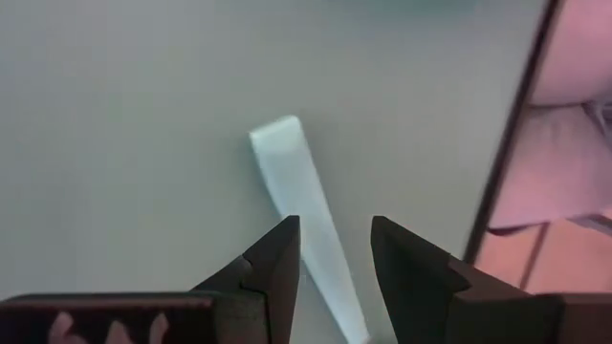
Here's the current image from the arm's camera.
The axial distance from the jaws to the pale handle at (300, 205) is 0.020 metres.
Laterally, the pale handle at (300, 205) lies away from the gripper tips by 0.014 metres left.
